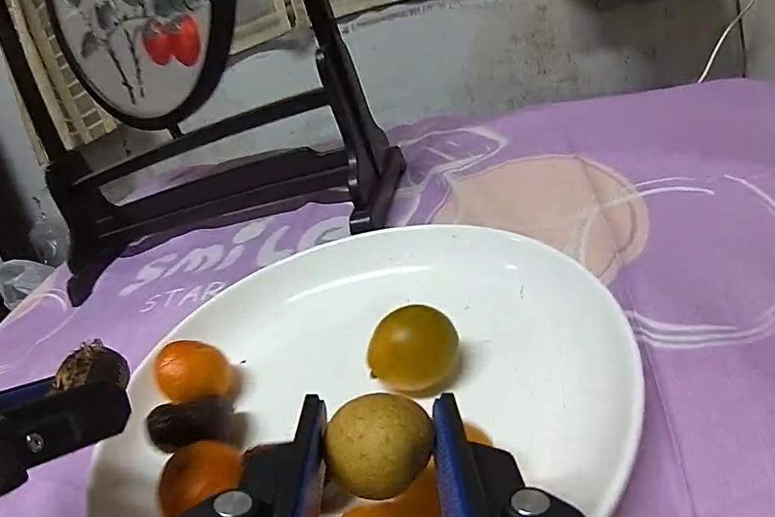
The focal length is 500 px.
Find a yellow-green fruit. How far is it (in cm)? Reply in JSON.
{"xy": [378, 436], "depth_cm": 10.3}
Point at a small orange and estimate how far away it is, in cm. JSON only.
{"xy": [195, 370], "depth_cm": 23.8}
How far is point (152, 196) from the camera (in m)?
0.47
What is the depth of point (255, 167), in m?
0.43
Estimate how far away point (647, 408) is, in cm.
17.8
